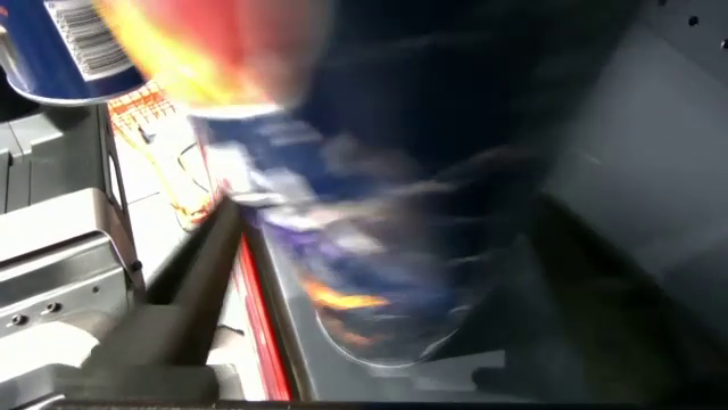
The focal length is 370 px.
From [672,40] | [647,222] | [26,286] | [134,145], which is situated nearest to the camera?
[647,222]

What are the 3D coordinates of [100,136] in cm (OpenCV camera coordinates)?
(-27.2, -7.2, 38.3)

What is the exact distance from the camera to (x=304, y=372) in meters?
0.160

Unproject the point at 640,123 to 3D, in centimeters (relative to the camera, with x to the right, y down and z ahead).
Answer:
(16.0, -4.7, 21.3)

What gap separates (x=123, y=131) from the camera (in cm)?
123.3

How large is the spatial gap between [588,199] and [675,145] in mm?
64

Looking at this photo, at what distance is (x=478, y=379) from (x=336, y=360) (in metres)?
0.060

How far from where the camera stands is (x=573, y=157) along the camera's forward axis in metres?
0.208

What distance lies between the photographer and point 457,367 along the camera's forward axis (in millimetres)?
156

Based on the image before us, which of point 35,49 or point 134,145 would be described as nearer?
point 35,49

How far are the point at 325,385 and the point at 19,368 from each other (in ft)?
0.926

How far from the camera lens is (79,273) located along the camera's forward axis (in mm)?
324

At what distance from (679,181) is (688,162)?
15 mm

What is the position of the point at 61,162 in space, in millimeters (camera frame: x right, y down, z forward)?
(-293, -42, 359)

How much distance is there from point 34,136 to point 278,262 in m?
0.354

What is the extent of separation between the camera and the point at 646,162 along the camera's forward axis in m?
0.201

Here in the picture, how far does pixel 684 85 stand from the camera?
0.222 m

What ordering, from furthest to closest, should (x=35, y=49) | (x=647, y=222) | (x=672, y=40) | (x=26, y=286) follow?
(x=26, y=286) → (x=672, y=40) → (x=647, y=222) → (x=35, y=49)

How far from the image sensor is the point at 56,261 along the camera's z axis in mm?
321

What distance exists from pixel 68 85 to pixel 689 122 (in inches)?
12.65

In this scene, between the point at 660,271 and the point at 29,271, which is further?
the point at 29,271

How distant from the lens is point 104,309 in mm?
316
